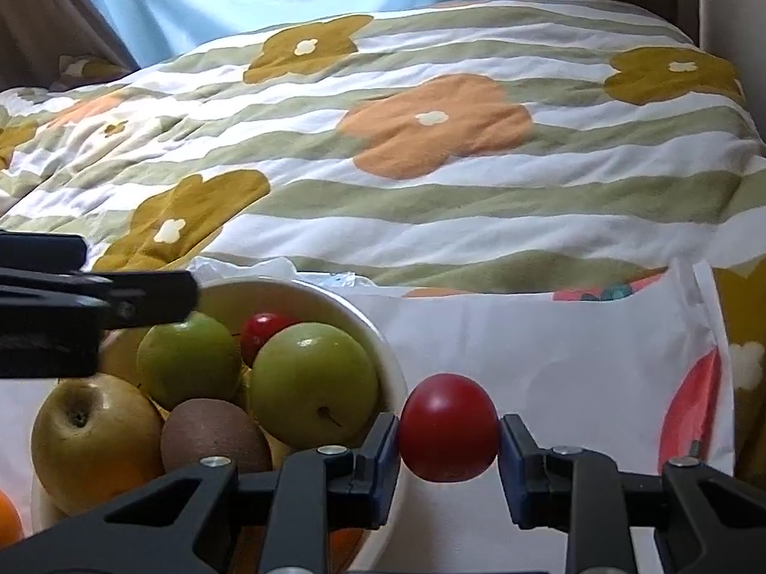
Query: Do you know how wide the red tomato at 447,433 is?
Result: 2.5 centimetres.
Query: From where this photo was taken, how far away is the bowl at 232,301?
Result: 27.7 centimetres.
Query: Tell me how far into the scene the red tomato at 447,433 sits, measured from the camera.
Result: 13.1 centimetres.
